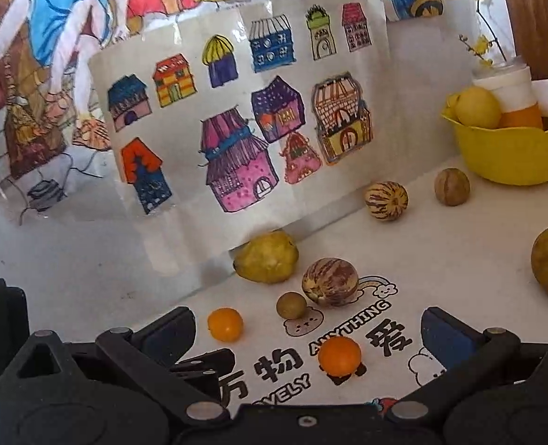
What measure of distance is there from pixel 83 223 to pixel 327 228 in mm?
299

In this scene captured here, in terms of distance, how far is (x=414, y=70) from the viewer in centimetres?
43.3

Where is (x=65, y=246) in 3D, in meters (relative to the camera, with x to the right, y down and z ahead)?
(-0.238, 0.026, 0.349)

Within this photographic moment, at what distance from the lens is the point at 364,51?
0.393 metres

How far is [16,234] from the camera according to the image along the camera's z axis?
319mm

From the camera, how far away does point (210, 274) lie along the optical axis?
42.0 cm

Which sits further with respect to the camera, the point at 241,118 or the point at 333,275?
the point at 241,118

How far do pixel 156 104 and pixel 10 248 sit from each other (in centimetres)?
23.8

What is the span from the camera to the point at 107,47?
11.03 inches

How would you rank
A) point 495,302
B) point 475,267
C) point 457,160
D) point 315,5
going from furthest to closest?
point 457,160, point 315,5, point 475,267, point 495,302

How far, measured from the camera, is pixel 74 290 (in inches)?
14.48

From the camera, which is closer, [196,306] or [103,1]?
[103,1]

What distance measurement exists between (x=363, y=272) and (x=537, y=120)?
0.990ft

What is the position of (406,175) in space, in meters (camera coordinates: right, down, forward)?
(0.191, -0.068, 0.479)

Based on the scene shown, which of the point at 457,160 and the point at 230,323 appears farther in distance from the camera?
the point at 457,160

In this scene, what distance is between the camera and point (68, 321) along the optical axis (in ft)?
1.229

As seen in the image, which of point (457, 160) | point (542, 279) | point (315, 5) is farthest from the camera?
point (457, 160)

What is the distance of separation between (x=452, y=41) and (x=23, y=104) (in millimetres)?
576

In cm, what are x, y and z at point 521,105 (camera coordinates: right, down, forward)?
(29.9, -14.6, 33.3)

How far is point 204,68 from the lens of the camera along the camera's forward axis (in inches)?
13.11

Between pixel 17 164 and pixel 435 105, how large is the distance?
55.1cm

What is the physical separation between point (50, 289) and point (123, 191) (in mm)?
154

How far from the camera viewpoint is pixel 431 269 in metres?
0.326
